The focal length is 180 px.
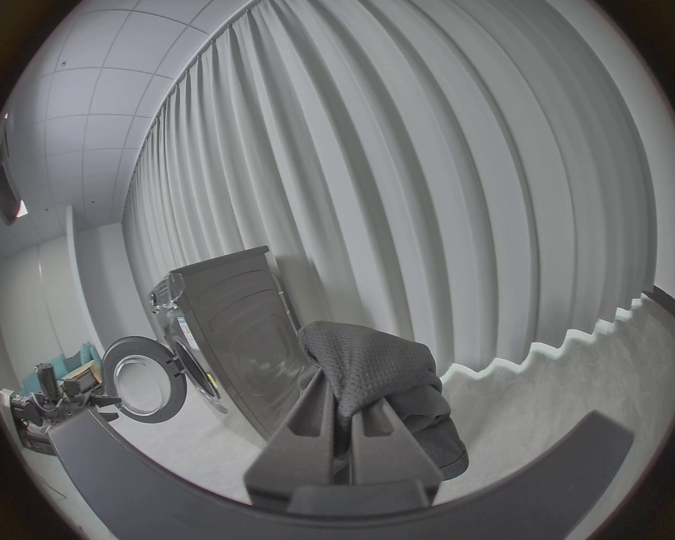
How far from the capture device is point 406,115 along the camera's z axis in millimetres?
538

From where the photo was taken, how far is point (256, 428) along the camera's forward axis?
1.576ft

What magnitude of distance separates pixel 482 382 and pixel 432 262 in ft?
2.019

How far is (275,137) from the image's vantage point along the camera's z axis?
0.732 m

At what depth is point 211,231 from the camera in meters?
1.083

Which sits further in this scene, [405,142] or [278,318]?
[278,318]

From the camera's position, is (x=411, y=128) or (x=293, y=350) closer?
(x=411, y=128)

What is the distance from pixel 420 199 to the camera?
608mm

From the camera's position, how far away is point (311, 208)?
2.522 ft

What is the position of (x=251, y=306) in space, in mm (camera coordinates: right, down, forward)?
(-315, 136, 623)

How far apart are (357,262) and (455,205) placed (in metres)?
0.454

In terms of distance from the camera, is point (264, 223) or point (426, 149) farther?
point (264, 223)

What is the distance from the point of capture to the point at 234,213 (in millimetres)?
1029

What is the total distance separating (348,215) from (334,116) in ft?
1.382

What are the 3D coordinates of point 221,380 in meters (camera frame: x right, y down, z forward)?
(-0.357, 0.341, 0.446)

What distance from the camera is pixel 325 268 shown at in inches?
31.73

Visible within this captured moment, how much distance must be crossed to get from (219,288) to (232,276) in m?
0.066

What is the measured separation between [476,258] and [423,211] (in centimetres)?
25.7

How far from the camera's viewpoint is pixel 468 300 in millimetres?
623

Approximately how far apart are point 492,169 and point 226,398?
121.2 centimetres

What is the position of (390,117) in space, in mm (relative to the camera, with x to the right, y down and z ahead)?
(198, -573, 549)
